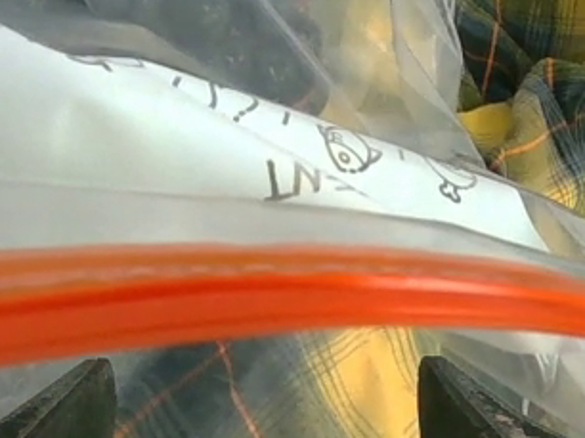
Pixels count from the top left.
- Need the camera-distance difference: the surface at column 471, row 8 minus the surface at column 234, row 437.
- 0.20 metres
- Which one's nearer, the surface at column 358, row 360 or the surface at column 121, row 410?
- The surface at column 121, row 410
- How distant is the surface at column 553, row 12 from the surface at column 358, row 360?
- 0.28 metres
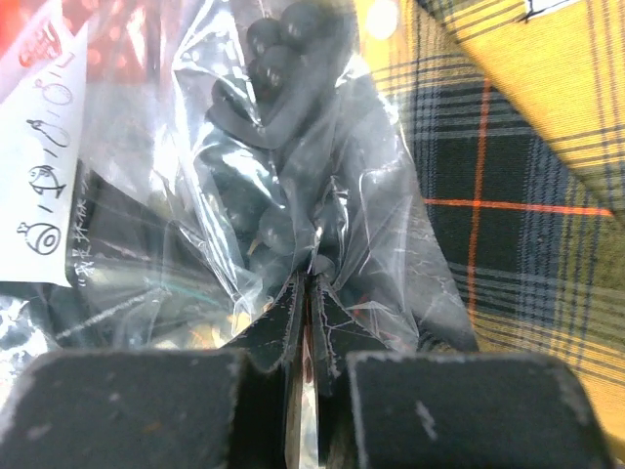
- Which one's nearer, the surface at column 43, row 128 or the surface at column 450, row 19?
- The surface at column 450, row 19
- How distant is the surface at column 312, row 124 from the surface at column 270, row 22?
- 0.05 metres
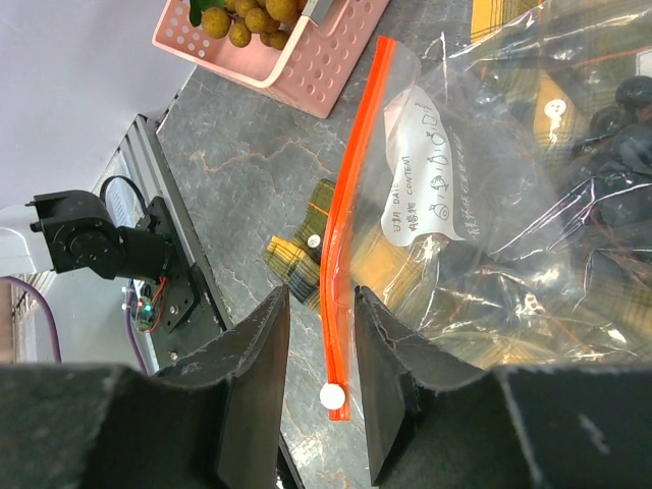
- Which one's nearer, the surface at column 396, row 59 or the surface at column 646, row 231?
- The surface at column 646, row 231
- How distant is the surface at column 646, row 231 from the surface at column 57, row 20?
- 0.71 metres
